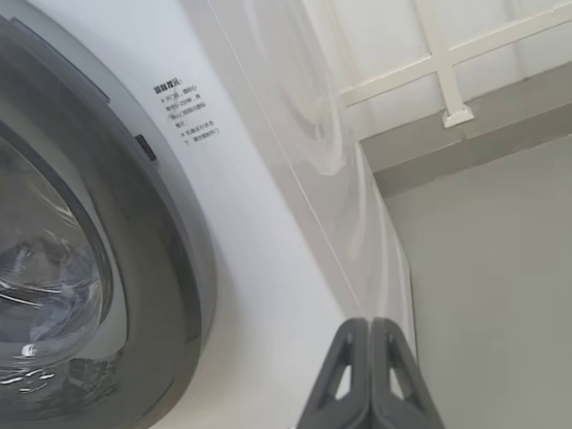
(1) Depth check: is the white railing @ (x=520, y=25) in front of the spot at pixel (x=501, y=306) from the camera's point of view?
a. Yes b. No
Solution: b. No
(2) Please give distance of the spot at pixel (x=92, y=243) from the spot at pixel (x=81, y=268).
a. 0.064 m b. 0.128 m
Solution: a. 0.064 m
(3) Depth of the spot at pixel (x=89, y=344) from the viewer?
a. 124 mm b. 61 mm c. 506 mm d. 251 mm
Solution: c. 506 mm
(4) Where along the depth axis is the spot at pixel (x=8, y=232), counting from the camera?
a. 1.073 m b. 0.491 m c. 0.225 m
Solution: b. 0.491 m
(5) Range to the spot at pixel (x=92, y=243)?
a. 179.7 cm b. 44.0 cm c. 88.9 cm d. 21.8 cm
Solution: b. 44.0 cm
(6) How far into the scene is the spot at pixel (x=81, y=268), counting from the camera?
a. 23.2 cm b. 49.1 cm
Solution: b. 49.1 cm
